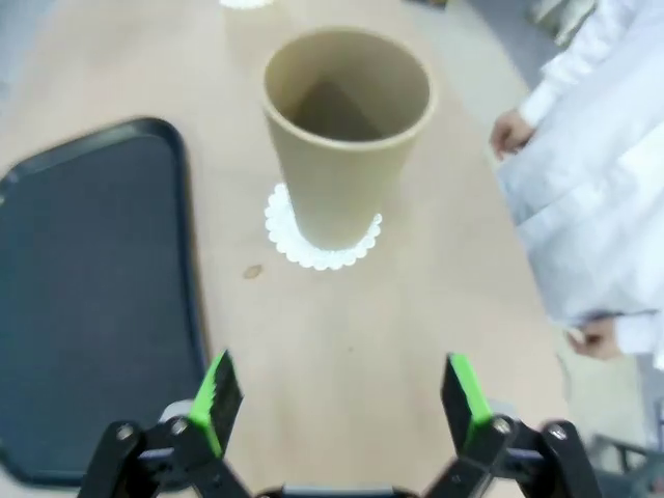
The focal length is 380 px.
> Find the depth of the spot at pixel column 209, row 362. No need to be exact.
Approximately 10 inches
> Find the depth of the spot at pixel column 246, row 241. No need to be exact.
Approximately 12 inches
> Find the depth of the spot at pixel column 259, row 449. No need to be exact.
Approximately 10 inches
> Find the depth of the spot at pixel column 134, row 131. No need to be exact.
Approximately 13 inches
